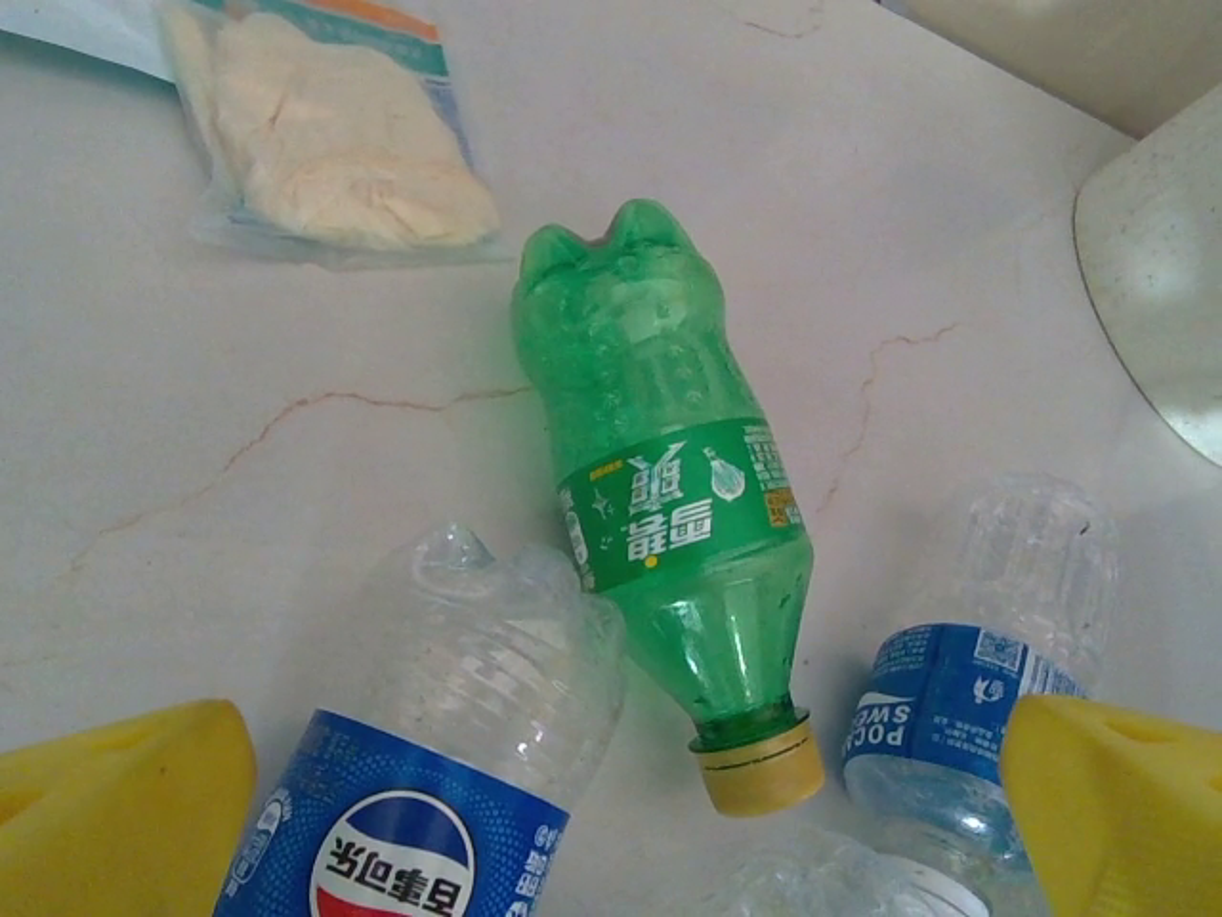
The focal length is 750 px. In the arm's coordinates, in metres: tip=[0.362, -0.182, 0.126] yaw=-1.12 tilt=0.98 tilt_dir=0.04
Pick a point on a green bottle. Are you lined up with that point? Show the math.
Green bottle: at (661, 533)
Going straight down, the gripper lands at: (481, 754)
Gap right in the image ≈ 0.043 m
Gap up in the image ≈ 0.049 m
Image right, in the arm's axes = (cos(yaw), sin(yaw)) = (cos(-1.12), sin(-1.12)) = (0.436, -0.900)
Image up, in the arm's axes = (-sin(yaw), cos(yaw)) = (0.900, 0.436)
Move = gap right * image right + gap up * image up = 0.043 * (0.436, -0.900) + 0.049 * (0.900, 0.436) = (0.063, -0.017) m
New position = tip + move = (0.362, -0.182) + (0.063, -0.017) = (0.425, -0.199) m
Length of the move = sqrt(0.063^2 + (-0.017)^2) = 0.065 m
Lined up (within 0.02 m)? 0.065 >= 0.02, so no
